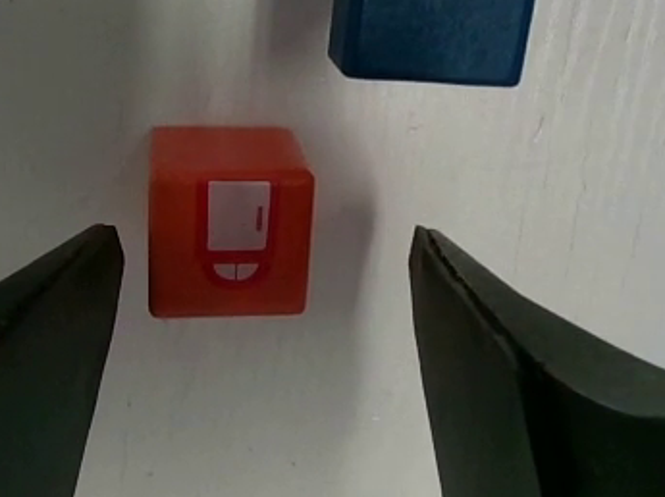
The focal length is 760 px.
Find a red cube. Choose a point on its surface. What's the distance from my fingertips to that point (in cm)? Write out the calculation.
Where the fingertips would meet: pixel (263, 245), depth: about 14.9 cm
Red cube: pixel (230, 222), depth: about 13.6 cm
Ahead = object depth - fingertip depth = 13.6 - 14.9 = -1.3 cm
Right of the fingertips: about -0.5 cm
Down from the fingertips: about -0.6 cm
Straight-line distance = sqrt(ahead^2 + right^2 + down^2) = sqrt((-1.3)^2 + (-0.5)^2 + (-0.6)^2) = 1.5 cm
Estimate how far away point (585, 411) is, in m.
0.064
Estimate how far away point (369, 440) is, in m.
0.194
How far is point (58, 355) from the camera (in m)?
0.111
